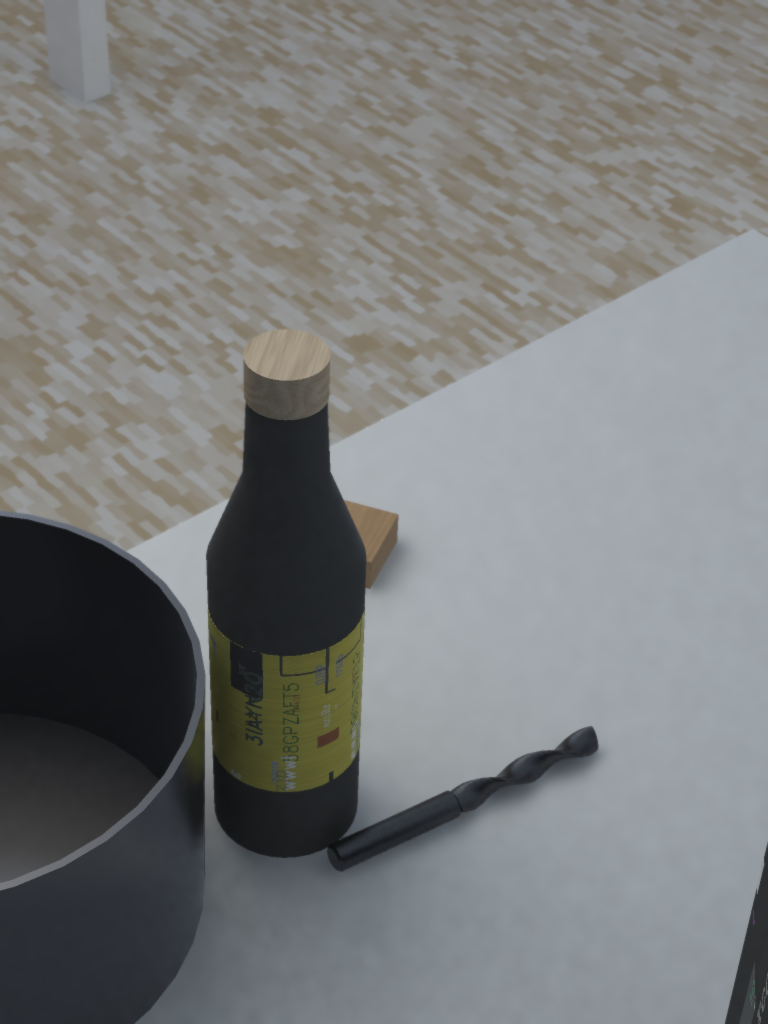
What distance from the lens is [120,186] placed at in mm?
2592

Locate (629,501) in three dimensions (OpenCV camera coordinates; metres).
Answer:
(0.121, -0.005, 1.008)

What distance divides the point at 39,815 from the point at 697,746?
28.2 cm

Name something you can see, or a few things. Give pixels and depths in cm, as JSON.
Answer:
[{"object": "bottle", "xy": [286, 616], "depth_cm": 74.1}]

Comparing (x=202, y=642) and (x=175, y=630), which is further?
(x=202, y=642)

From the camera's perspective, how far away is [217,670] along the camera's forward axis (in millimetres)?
780

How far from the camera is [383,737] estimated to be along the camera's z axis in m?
0.88

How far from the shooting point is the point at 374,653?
92.1cm

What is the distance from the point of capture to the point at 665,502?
100.8cm

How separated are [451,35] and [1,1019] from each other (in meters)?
2.39

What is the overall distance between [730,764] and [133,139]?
1.96 metres

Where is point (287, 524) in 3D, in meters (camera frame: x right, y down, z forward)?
(-0.034, 0.004, 0.728)

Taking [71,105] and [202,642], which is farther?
[71,105]

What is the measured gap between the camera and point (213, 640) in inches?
30.44

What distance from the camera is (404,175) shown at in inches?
103.73

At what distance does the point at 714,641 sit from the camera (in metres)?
0.93

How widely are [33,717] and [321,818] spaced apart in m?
0.14

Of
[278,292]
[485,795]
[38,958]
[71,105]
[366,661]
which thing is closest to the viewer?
[38,958]
